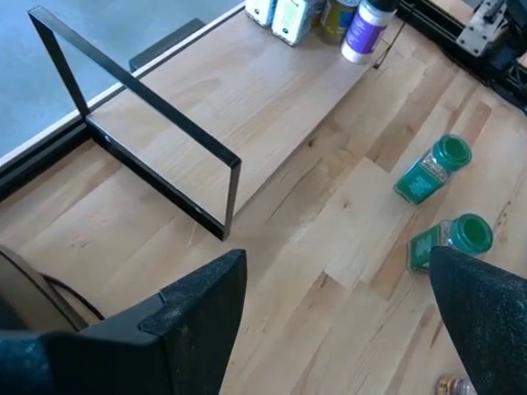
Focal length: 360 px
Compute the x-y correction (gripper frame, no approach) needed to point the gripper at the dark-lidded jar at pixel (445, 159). Right: 15.5 cm / down: 4.1 cm
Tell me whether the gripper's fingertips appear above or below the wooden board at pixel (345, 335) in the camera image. Above
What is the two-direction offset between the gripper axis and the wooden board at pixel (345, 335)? Right: 3.8 cm / down: 22.5 cm
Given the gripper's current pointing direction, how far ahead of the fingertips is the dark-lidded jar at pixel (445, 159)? 30.8 cm
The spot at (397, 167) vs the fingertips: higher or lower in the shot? Higher
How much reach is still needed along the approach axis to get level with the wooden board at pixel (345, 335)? 23.0 cm
